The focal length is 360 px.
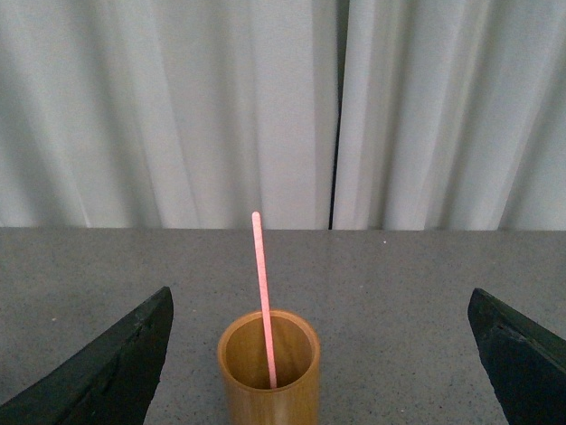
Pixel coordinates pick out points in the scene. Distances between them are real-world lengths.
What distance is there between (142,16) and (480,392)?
629 millimetres

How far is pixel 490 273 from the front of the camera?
0.55m

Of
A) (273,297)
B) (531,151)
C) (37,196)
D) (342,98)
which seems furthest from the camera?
(37,196)

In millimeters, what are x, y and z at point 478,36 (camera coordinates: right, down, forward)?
(287, -258, 524)

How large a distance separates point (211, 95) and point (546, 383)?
1.869 feet

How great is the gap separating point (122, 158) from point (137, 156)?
0.085 ft

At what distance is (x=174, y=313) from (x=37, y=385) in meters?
0.45

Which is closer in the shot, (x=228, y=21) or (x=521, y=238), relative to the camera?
(x=228, y=21)

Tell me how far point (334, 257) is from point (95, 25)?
0.51 m

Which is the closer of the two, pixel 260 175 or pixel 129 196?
pixel 260 175

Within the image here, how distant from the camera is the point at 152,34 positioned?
50.9cm

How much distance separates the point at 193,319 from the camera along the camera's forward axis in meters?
0.48

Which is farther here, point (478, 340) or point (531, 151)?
point (531, 151)

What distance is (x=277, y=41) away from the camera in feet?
1.68

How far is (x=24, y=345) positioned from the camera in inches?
17.65

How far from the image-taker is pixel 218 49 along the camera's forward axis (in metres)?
0.54

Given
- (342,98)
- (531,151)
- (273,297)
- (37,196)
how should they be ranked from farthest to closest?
1. (37,196)
2. (531,151)
3. (342,98)
4. (273,297)

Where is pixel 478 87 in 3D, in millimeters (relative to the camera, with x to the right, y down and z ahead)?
(312, -199, 570)

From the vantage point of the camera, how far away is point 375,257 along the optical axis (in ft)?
1.95

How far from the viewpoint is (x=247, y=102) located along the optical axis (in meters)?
0.58

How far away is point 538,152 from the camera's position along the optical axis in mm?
614

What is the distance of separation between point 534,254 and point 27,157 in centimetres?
90.5

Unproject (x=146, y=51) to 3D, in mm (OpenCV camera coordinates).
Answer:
(-198, -234, 525)
